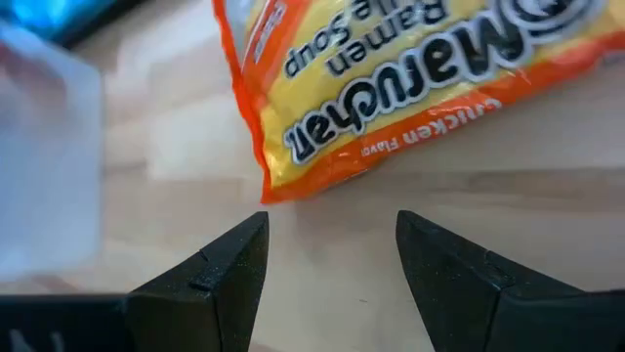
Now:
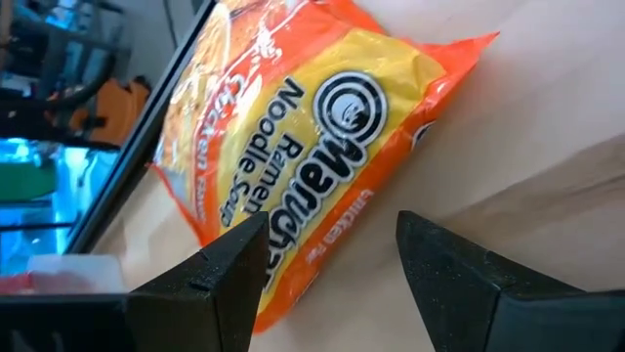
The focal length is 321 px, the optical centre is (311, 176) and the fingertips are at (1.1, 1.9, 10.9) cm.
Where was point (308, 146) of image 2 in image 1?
[455, 18]
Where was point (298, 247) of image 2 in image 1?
[361, 134]
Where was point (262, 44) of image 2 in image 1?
out of view
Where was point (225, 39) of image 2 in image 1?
out of view
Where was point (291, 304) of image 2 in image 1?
[313, 191]
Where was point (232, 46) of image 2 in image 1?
out of view
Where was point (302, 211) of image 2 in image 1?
[396, 94]
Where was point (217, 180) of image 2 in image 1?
[305, 14]
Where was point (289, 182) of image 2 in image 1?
[402, 53]
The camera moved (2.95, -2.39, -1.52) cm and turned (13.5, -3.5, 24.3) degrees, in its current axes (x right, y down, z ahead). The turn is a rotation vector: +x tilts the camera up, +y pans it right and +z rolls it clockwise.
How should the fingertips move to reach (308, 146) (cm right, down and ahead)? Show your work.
In image 1: (455, 18)
Lens distortion: small
With the camera's turn undone = (455, 18) rotated by (-13.5, 3.5, -24.3) degrees = (405, 55)
Parallax in x = 405 − 308 = 97 px
Pixels from centre = 405 − 311 = 94 px
Depth = (focal length × move right − pixels from centre × move ahead) ÷ parallax = (321 × 2.95 − 94 × (-1.52)) ÷ 97 = (946.95 − (-142.88)) ÷ 97 = 1089.83 ÷ 97 = 11.2 cm
Right of the camera = (x − centre x) × depth ÷ focal length = (308 − 311) × 11.2 ÷ 321 = -0.1 cm
Down from the camera = (y − centre y) × depth ÷ focal length = (146 − 176) × 11.2 ÷ 321 = -1.0 cm
From the fingertips = (right, down, depth) − fingertips = (-0.1, -1.0, 11.2) − (1.1, 1.9, 10.9) = (-1.2, -2.9, 0.3) cm
Between the fingers? no
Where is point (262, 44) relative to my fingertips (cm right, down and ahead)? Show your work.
In image 1: out of view, so can't triangulate
Depth by eye ≈ 12.1 cm
Right of the camera = (x − centre x) × depth ÷ focal length = (262 − 311) × 12.1 ÷ 321 = -1.8 cm
Down from the camera = (y − centre y) × depth ÷ focal length = (44 − 176) × 12.1 ÷ 321 = -5.0 cm
From the fingertips = (right, down, depth) − fingertips = (-1.8, -5.0, 12.1) − (1.1, 1.9, 10.9) = (-2.9, -6.9, 1.2) cm
Between the fingers? no
